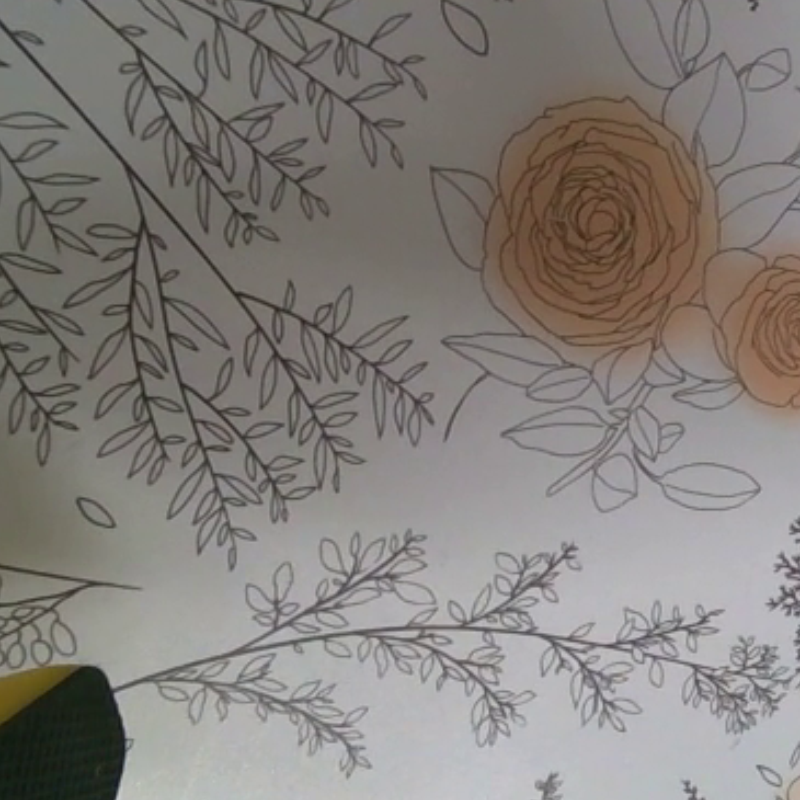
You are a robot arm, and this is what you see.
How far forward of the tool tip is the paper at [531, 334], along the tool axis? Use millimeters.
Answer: approximately 54 mm
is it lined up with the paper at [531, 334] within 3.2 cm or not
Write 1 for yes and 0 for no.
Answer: 1
